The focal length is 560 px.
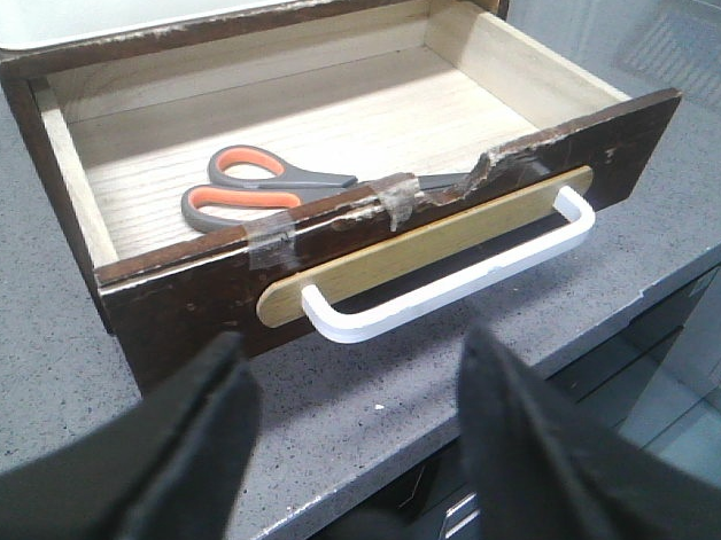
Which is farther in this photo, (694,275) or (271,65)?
(694,275)

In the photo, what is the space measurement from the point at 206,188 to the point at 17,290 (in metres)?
0.224

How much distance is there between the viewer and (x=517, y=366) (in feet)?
0.336

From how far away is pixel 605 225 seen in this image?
0.503 metres

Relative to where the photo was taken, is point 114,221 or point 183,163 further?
point 183,163

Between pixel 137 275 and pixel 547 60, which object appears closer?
pixel 137 275

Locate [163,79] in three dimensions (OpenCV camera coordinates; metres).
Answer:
(-0.140, -0.136, 0.398)

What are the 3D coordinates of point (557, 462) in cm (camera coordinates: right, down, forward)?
(2.8, 2.7, 8.1)

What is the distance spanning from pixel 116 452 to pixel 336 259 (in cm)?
17.4

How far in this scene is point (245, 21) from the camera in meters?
0.320

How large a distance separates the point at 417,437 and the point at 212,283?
199 mm

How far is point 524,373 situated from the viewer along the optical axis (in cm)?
10.0

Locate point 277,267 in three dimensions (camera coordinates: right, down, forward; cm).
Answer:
(-3.4, -0.1, 23.2)

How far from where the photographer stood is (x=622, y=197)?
13.81 inches

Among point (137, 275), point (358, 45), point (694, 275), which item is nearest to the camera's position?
point (137, 275)

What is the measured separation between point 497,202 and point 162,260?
0.161m

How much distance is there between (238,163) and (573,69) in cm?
22.5

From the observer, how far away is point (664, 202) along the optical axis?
526mm

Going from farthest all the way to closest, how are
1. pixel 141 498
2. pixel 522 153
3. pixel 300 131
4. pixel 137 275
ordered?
pixel 300 131 > pixel 522 153 > pixel 137 275 > pixel 141 498

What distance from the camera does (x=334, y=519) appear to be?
1.185ft

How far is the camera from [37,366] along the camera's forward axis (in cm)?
39.4

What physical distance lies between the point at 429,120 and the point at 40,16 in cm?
24.2

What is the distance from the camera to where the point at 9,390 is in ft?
1.249
